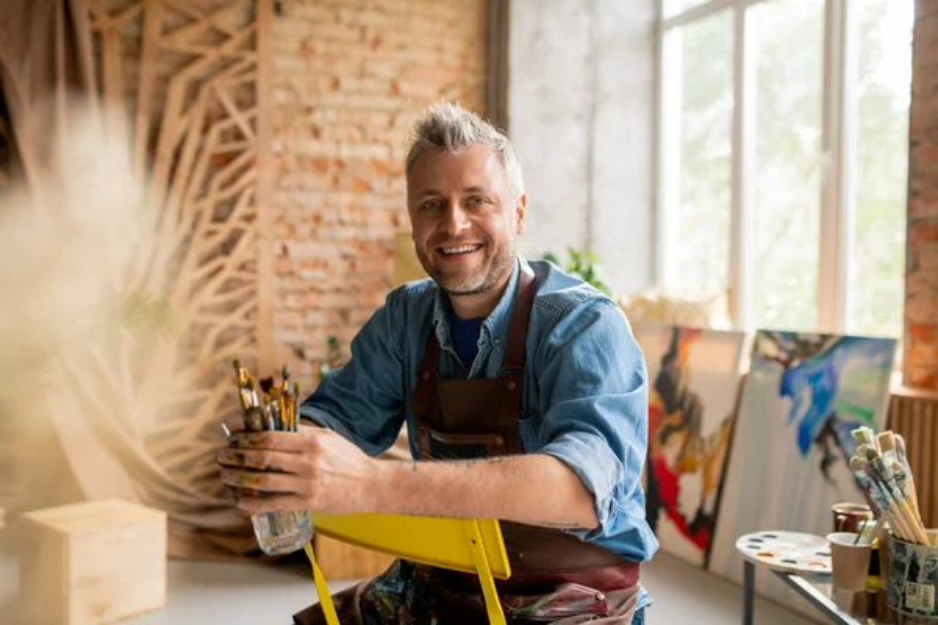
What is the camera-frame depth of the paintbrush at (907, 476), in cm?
216.6
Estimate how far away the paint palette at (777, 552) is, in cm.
275.4
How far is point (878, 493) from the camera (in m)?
2.123
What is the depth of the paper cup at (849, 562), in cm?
233.8
